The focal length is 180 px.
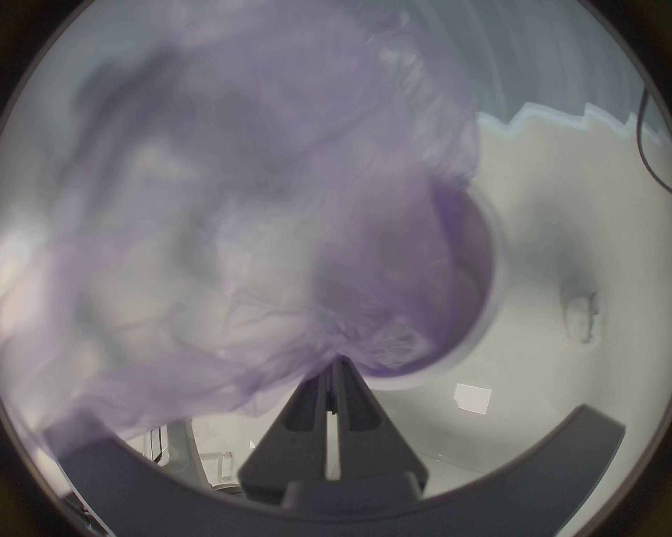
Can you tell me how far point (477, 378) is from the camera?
7.28 inches

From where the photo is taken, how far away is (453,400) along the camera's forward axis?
19.5cm
